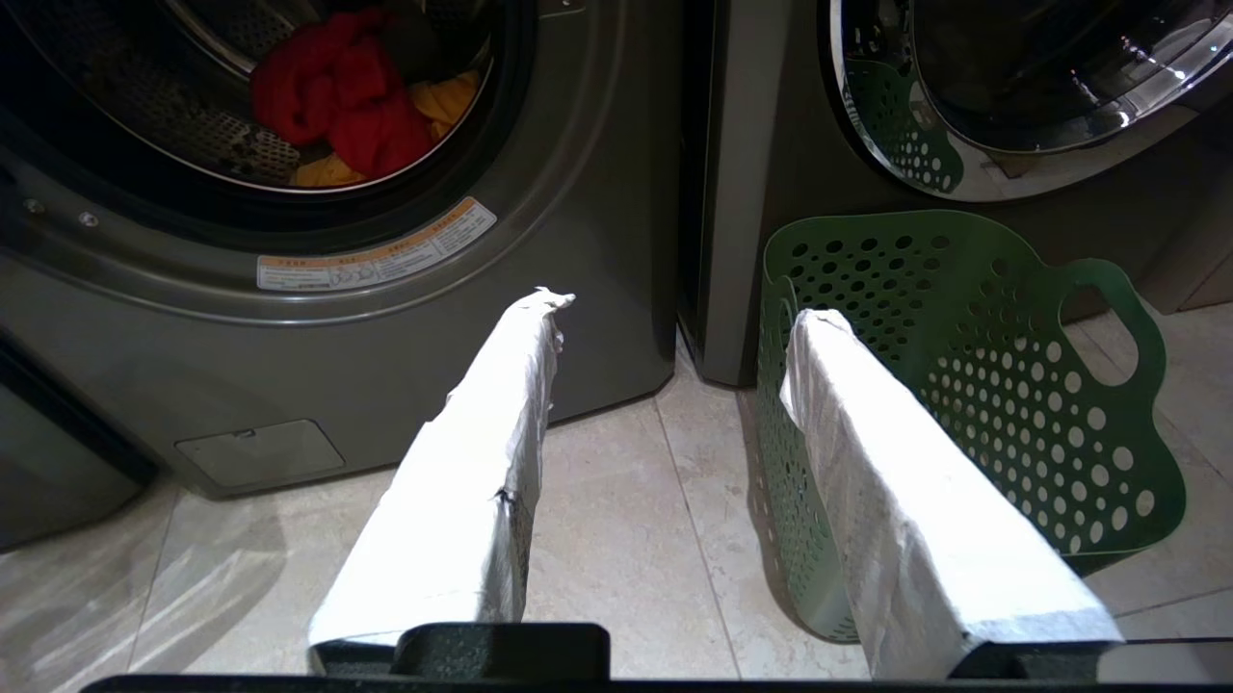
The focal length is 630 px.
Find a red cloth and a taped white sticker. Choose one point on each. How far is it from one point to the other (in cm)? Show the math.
Red cloth: at (327, 83), depth ≈ 68.0 cm
Taped white sticker: at (335, 272), depth ≈ 61.9 cm
Gap across the image ≈ 21.9 cm
Depth gap = 68.0 - 61.9 = 6.1 cm
Straight-line distance = sqrt(gap across the image^2 + depth gap^2) = sqrt(21.9^2 + 6.1^2) = 22.7 cm
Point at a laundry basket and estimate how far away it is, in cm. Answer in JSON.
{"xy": [944, 290], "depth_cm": 71.5}
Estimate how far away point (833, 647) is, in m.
0.66
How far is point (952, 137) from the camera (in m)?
0.60
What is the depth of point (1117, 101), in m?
0.62
